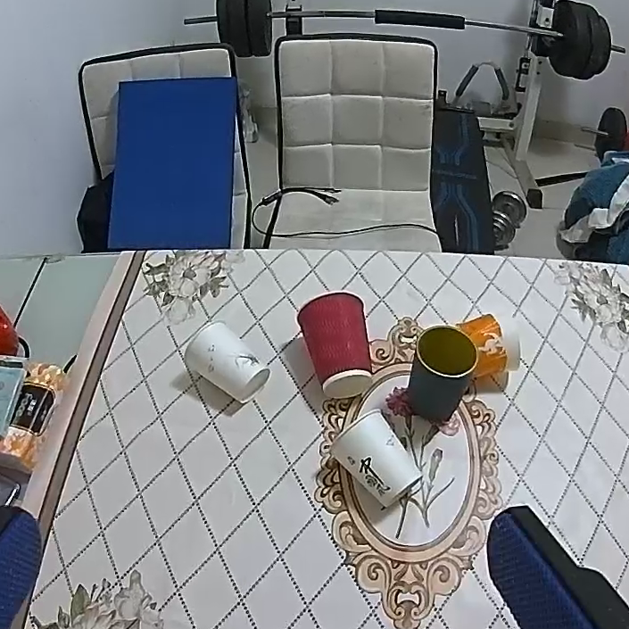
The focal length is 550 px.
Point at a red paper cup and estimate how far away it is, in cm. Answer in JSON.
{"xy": [335, 339], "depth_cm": 63.5}
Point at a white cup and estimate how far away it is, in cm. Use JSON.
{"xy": [227, 360], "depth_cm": 63.7}
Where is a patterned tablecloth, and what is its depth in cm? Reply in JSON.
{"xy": [240, 547], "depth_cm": 55.3}
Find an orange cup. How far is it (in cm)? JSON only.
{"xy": [492, 342], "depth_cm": 61.0}
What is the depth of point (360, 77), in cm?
119.3
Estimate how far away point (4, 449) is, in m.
0.59
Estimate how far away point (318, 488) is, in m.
0.59
